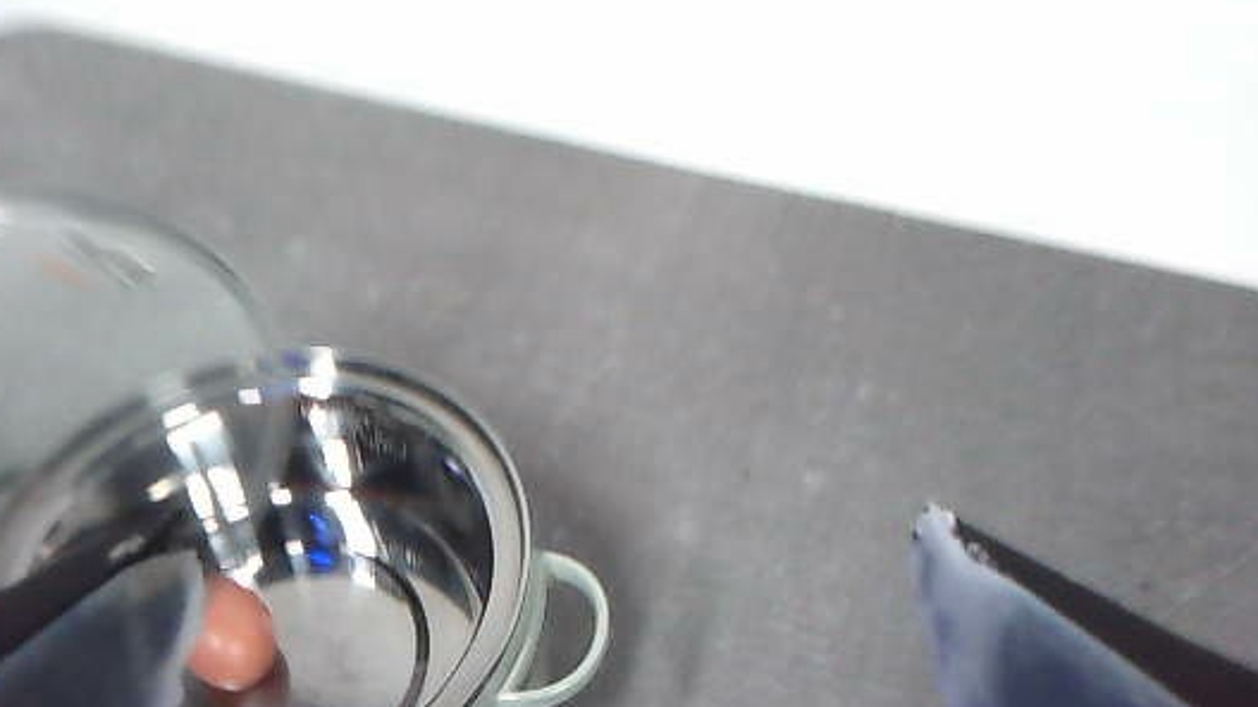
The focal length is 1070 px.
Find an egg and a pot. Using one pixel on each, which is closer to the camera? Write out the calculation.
Egg: at (235, 653), depth ≈ 48.3 cm
Pot: at (330, 483), depth ≈ 55.9 cm
Comparison: 48.3 < 55.9
Closer: egg
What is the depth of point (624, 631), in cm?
58.6
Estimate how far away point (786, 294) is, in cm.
77.4
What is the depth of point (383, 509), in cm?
56.3
